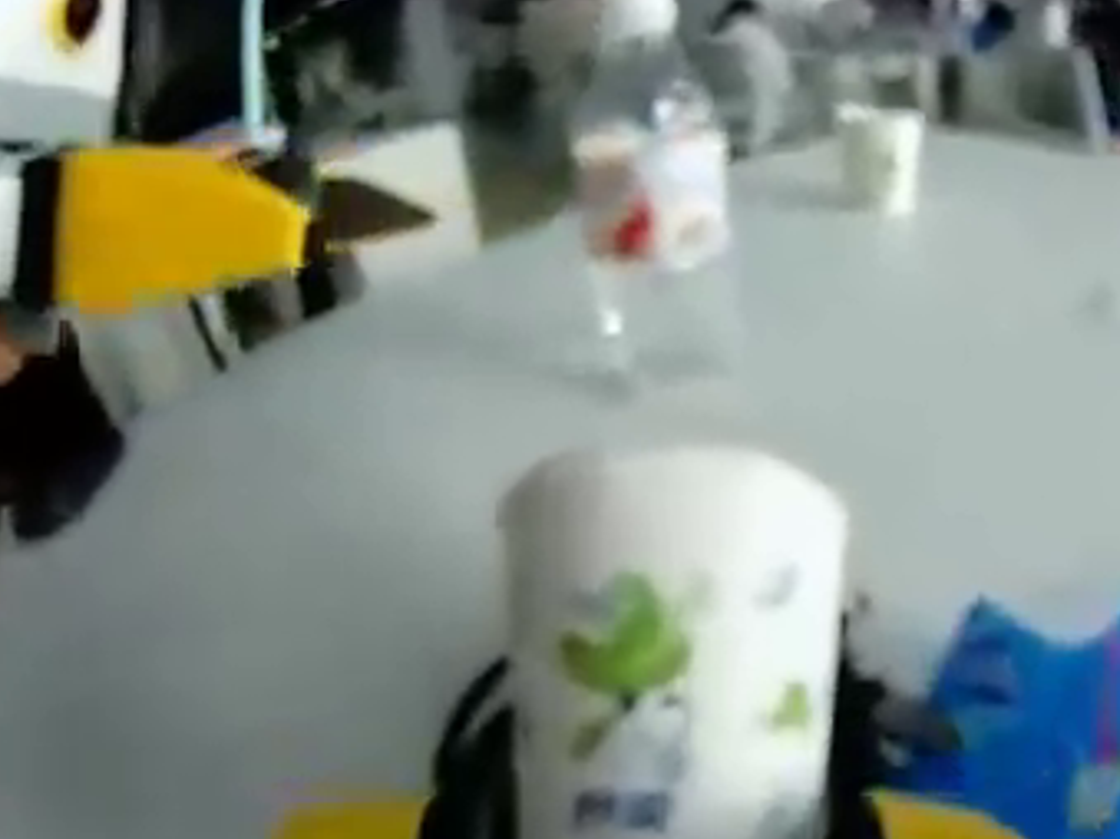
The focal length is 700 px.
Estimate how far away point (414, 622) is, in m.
0.219
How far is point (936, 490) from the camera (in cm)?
23.5
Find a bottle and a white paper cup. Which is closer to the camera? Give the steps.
Bottle: at (649, 140), depth ≈ 24.0 cm
White paper cup: at (669, 576), depth ≈ 11.7 cm
Comparison: 11.7 < 24.0
Answer: white paper cup
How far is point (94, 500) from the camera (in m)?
0.325
